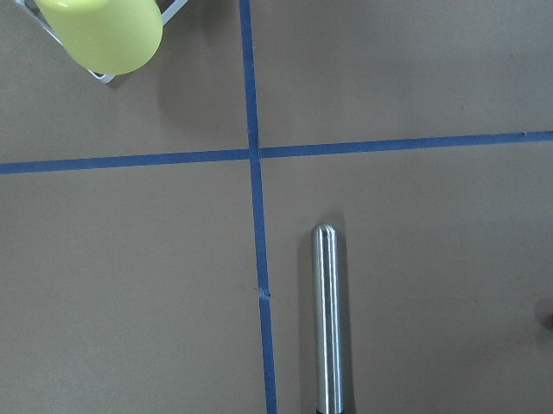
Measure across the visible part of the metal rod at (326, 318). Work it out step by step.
Physical size ≈ 2.2 cm
Edges: (316, 319), (339, 318)
Size in the image = √((339 - 316)² + (319 - 318)²) = 23 px
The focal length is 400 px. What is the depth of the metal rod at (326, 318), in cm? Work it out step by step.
Distance = focal length × physical size / size in the image = 400 × 2.2 / 23 = 38.3 cm
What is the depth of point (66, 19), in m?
0.244
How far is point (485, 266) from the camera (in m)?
0.394
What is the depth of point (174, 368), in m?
0.384
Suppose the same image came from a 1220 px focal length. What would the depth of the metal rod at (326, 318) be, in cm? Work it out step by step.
Distance = focal length × physical size / size in the image = 1220 × 2.2 / 23 = 116.7 cm
